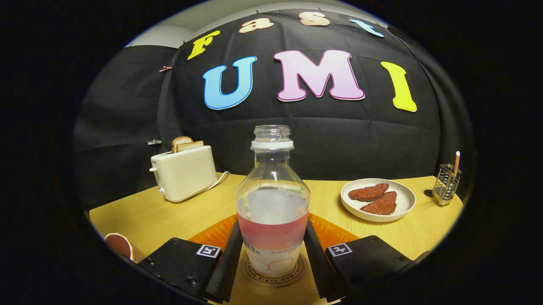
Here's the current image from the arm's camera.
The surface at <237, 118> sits 55.4cm from the camera.
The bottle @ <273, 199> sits 8.8cm from the camera.
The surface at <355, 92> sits 38.6cm from the camera.
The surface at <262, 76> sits 47.7cm from the camera.
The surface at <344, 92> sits 40.0cm from the camera.
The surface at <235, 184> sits 46.8cm from the camera.
